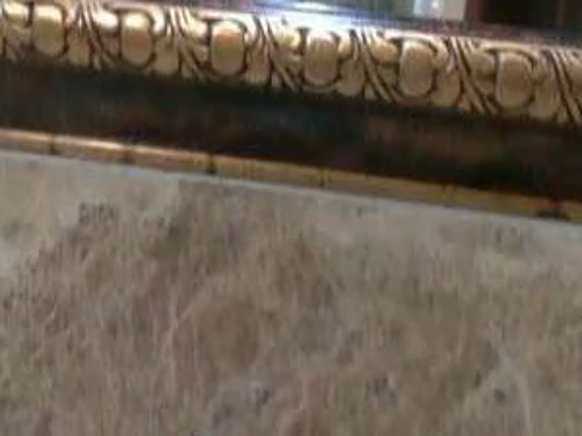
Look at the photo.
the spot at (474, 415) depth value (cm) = 30
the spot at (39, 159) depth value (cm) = 29
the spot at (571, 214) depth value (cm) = 29
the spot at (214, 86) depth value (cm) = 28
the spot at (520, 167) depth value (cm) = 29
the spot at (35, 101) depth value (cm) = 28
